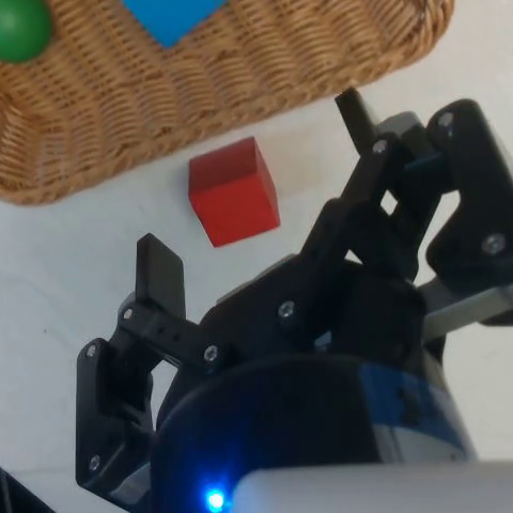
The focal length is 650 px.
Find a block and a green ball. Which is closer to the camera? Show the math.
Block: pixel (233, 198), depth ≈ 42.7 cm
Green ball: pixel (13, 29), depth ≈ 35.3 cm
Compare the depths: 35.3 < 42.7
Closer: green ball
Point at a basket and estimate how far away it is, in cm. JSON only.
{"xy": [41, 128], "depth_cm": 43.4}
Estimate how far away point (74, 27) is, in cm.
39.0
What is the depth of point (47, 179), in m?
0.418
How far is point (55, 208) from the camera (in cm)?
49.8
